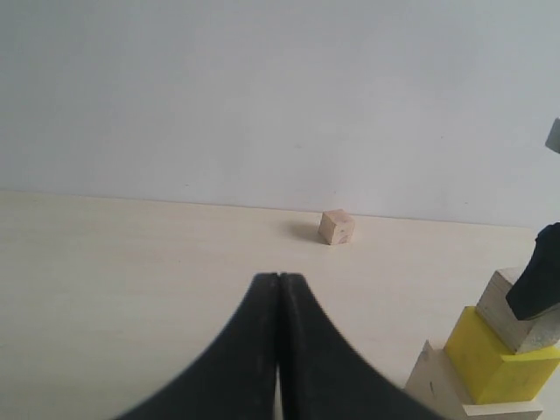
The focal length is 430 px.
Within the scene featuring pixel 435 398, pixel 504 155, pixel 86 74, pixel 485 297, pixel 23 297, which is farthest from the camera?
pixel 504 155

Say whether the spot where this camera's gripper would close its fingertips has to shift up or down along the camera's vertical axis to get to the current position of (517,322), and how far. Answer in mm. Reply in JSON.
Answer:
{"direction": "down", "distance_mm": 74}

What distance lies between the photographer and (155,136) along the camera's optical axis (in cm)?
66.2

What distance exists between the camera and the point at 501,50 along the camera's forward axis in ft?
2.123

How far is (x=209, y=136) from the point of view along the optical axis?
2.199 ft

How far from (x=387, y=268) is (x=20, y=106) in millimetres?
583

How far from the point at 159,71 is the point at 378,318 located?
0.450 m

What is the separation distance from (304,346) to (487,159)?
762 millimetres

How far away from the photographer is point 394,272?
0.649 m

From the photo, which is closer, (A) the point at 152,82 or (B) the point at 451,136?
(A) the point at 152,82

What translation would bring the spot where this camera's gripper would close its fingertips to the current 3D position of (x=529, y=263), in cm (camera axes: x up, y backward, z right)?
(-2.4, -21.4, 19.1)

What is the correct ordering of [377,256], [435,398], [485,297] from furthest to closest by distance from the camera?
[377,256] → [435,398] → [485,297]

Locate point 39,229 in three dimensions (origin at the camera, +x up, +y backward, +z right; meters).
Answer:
(-0.055, -0.615, -0.337)

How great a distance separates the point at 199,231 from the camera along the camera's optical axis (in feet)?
2.176

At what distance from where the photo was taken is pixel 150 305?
0.524 meters

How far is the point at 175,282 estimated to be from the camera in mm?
564

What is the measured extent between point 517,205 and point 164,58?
2.203 ft

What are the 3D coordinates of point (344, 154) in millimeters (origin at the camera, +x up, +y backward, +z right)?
(60, -713, 109)

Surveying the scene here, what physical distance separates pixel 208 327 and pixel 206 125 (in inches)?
11.94

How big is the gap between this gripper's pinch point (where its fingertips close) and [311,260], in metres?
0.531

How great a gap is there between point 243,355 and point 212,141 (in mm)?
616

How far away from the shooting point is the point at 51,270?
55.1cm

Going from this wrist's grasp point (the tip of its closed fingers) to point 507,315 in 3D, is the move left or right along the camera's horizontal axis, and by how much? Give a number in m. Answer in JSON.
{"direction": "right", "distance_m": 0.187}

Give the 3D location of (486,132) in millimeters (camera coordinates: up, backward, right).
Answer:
(96, -720, 346)

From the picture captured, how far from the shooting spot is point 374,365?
49.7 centimetres

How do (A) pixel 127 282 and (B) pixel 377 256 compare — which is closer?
(A) pixel 127 282

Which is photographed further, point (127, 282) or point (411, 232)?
point (411, 232)
